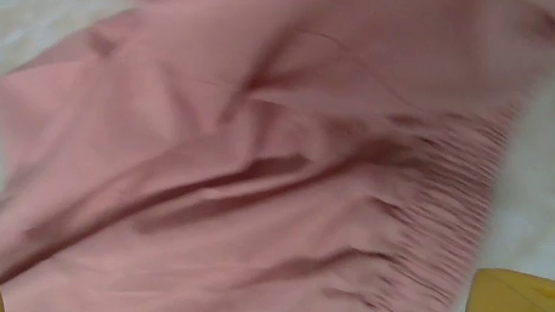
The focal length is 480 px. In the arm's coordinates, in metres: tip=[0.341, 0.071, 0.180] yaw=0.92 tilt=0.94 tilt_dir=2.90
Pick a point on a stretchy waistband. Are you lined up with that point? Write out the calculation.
Stretchy waistband: at (439, 219)
Where the gripper would land if lowered vertically: (383, 299)
Error right in the image: about 0.027 m
Error up in the image: about 0.032 m
Image right, in the arm's axes = (cos(yaw), sin(yaw)) = (cos(0.92), sin(0.92)) = (0.606, 0.796)
Image up, in the arm's axes = (-sin(yaw), cos(yaw)) = (-0.796, 0.606)
Move = error right * image right + error up * image up = 0.027 * (0.606, 0.796) + 0.032 * (-0.796, 0.606) = (-0.009, 0.041) m
Target = tip + move = (0.341, 0.071) + (-0.009, 0.041) = (0.332, 0.112) m
Length of the move = sqrt((-0.009)^2 + 0.041^2) = 0.042 m
Lined up (within 0.02 m)? 0.042 >= 0.02, so no
